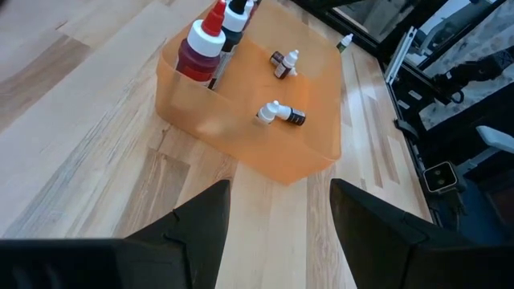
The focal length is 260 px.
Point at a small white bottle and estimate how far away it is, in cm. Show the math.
Pixel: (286, 65)
Endpoints: (277, 77), (298, 50)
Size in pixels = √((298 - 277)² + (77 - 50)²) = 34 px
True size ≈ 4.8 cm
Distance = focal length × true size / size in pixels = 260 × 4.8 / 34 = 36.7 cm
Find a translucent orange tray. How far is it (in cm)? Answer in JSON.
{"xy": [287, 151], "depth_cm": 24.0}
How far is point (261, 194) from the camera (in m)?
0.263
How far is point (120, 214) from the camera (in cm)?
19.0
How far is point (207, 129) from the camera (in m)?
0.248
